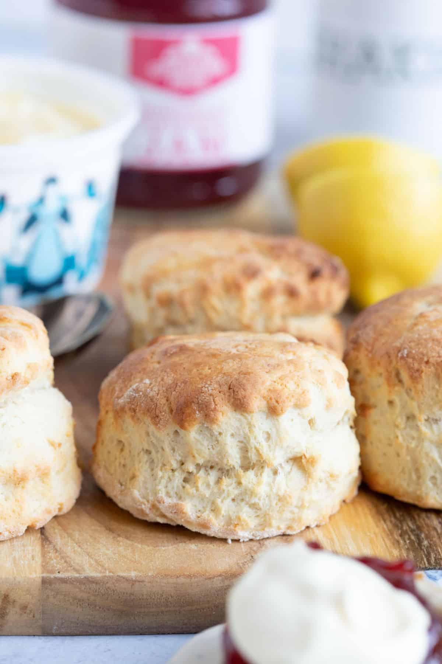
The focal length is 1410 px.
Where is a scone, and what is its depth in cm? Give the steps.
Position in the image: (228, 433)
Edge pixels: (97, 431), (355, 438)
Apparent span = sqrt((355 - 97)**2 + (438 - 431)**2) = 258 px
Physical span ~ 6.1 cm
Distance = focal length * physical span / apparent span = 1410 * 6.1 / 258 = 33.3 cm
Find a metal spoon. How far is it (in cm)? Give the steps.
Position in the image: (74, 319)
Edge pixels: (48, 331), (112, 303)
Apparent span = sqrt((112 - 48)**2 + (331 - 303)**2) = 70 px
Physical span ~ 2.1 cm
Distance = focal length * physical span / apparent span = 1410 * 2.1 / 70 = 42.3 cm
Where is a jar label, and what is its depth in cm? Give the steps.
Position in the image: (185, 86)
Edge pixels: (56, 26), (270, 127)
Apparent span = sqrt((270 - 56)**2 + (127 - 26)**2) = 237 px
Physical span ~ 8.5 cm
Distance = focal length * physical span / apparent span = 1410 * 8.5 / 237 = 50.6 cm
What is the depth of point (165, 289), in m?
0.403
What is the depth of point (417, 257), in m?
0.461
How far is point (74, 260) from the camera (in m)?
0.446
